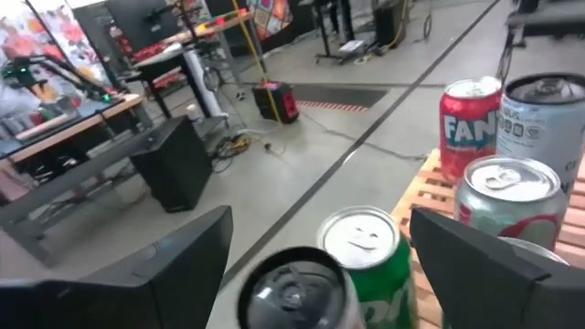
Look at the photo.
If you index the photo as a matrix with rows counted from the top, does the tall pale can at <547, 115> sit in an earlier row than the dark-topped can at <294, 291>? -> Yes.
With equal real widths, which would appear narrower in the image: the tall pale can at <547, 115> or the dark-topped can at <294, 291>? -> The tall pale can.
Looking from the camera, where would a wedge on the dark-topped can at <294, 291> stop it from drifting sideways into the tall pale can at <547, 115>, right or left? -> Right.
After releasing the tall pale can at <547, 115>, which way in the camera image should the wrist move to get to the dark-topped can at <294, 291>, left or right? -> Left.
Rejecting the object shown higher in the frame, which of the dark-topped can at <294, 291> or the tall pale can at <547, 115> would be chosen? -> The dark-topped can.
